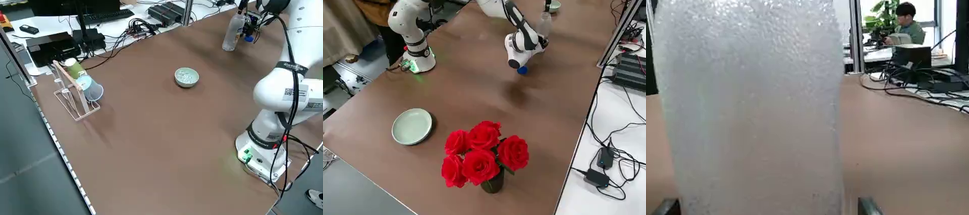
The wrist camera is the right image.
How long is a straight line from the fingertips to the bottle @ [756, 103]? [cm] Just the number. 6.7
